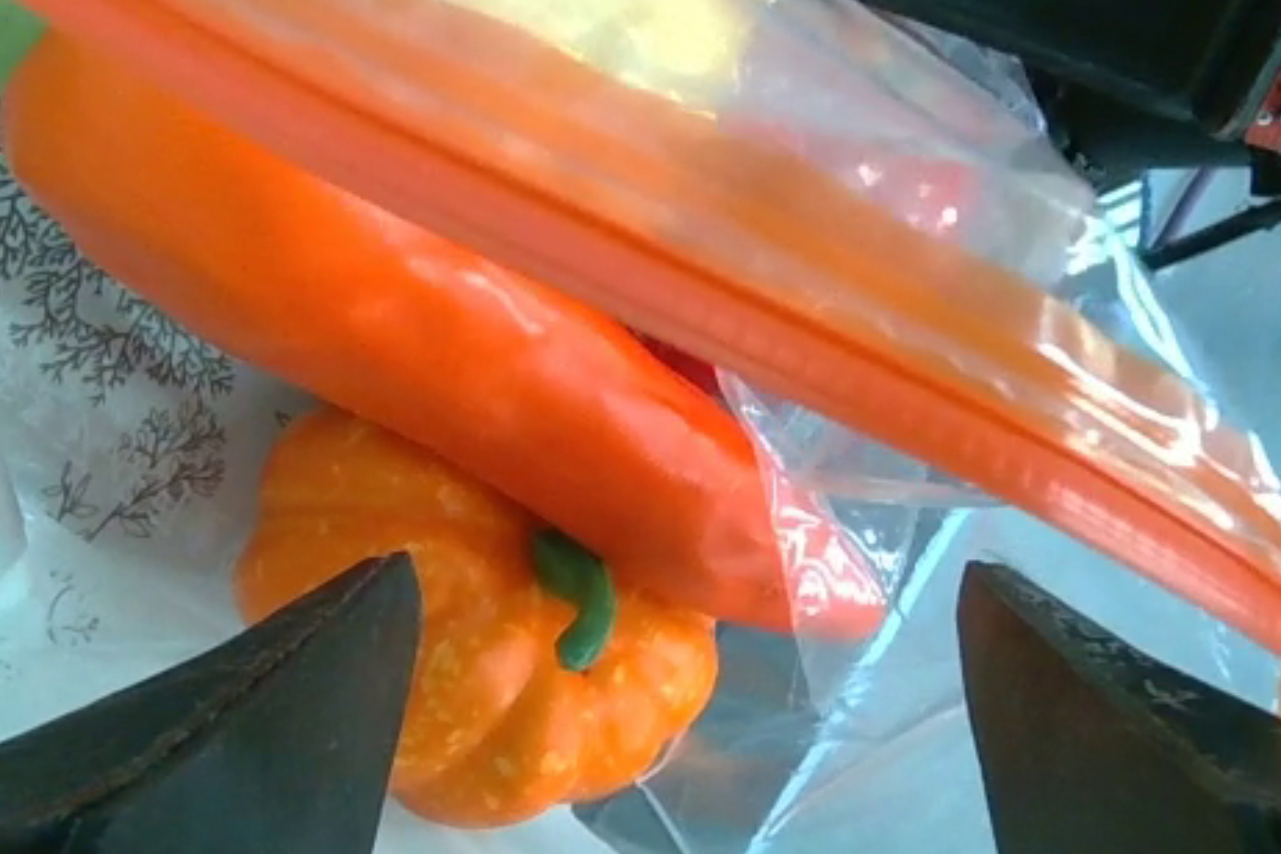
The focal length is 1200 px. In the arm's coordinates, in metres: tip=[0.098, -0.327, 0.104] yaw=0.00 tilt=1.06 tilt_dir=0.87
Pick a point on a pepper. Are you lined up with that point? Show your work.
Pepper: pixel (345, 298)
Where the gripper would land if it went straight down: (461, 531)
Gap right in the picture ≈ -0.022 m
Gap up in the picture ≈ 0.035 m
Picture right, in the arm's axes = (cos(yaw), sin(yaw)) = (cos(0.00), sin(0.00)) = (1.000, 0.000)
Picture up, in the arm's axes = (-sin(yaw), cos(yaw)) = (0.000, 1.000)
Move = gap right × picture right + gap up × picture up = -0.022 × (1.000, 0.000) + 0.035 × (0.000, 1.000) = (-0.022, 0.035) m
New position = tip + move = (0.098, -0.327) + (-0.022, 0.035) = (0.076, -0.292) m
Distance to move = √((-0.022)² + 0.035²) = 0.041 m
Lined up (within 0.02 m)? 0.041 ≥ 0.02, so no
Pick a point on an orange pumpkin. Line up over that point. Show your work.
Orange pumpkin: pixel (567, 669)
Where the gripper would land if it went straight down: (461, 531)
Gap right in the picture ≈ 0.013 m
Gap up in the picture ≈ -0.023 m
Picture right, in the arm's axes = (cos(yaw), sin(yaw)) = (cos(0.00), sin(0.00)) = (1.000, 0.000)
Picture up, in the arm's axes = (-sin(yaw), cos(yaw)) = (0.000, 1.000)
Move = gap right × picture right + gap up × picture up = 0.013 × (1.000, 0.000) + (-0.023) × (0.000, 1.000) = (0.013, -0.023) m
New position = tip + move = (0.098, -0.327) + (0.013, -0.023) = (0.111, -0.350) m
Distance to move = √(0.013² + (-0.023)²) = 0.026 m
Already lined up (within 0.02 m)? 0.026 ≥ 0.02, so no
